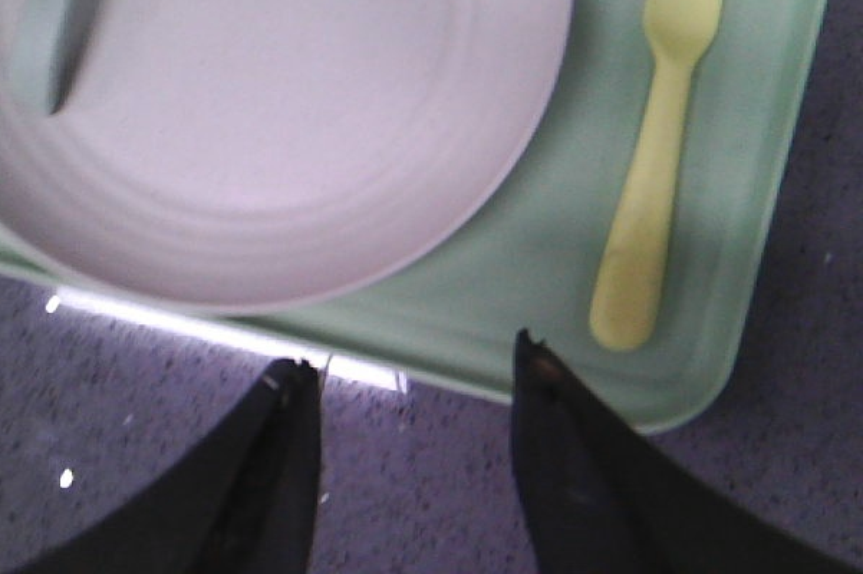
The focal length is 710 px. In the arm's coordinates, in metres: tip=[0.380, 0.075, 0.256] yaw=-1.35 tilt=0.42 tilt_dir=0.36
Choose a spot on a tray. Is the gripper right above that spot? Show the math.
Tray: at (442, 319)
Where the gripper would land: (438, 323)
Gap right in the picture ≈ 0.001 m
Gap up in the picture ≈ 0.001 m
Picture right, in the arm's axes = (cos(yaw), sin(yaw)) = (cos(-1.35), sin(-1.35)) = (0.219, -0.976)
Picture up, in the arm's axes = (-sin(yaw), cos(yaw)) = (0.976, 0.219)
Move = gap right · picture right + gap up · picture up = 0.001 · (0.219, -0.976) + 0.001 · (0.976, 0.219) = (0.001, -0.001) m
Goal = tip + move = (0.380, 0.075) + (0.001, -0.001) = (0.381, 0.074) m
Distance to move = √(0.001² + (-0.001)²) = 0.001 m
Lined up (within 0.02 m)? 0.001 < 0.02, so yes
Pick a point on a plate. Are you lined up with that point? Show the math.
Plate: at (315, 75)
Where the gripper would land: (438, 323)
Gap right in the picture ≈ -0.042 m
Gap up in the picture ≈ 0.091 m
Picture right, in the arm's axes = (cos(yaw), sin(yaw)) = (cos(-1.35), sin(-1.35)) = (0.219, -0.976)
Picture up, in the arm's axes = (-sin(yaw), cos(yaw)) = (0.976, 0.219)
Move = gap right · picture right + gap up · picture up = -0.042 · (0.219, -0.976) + 0.091 · (0.976, 0.219) = (0.080, 0.061) m
Goal = tip + move = (0.380, 0.075) + (0.080, 0.061) = (0.460, 0.136) m
Distance to move = √(0.080² + 0.061²) = 0.101 m
Lined up (within 0.02 m)? 0.101 ≥ 0.02, so no
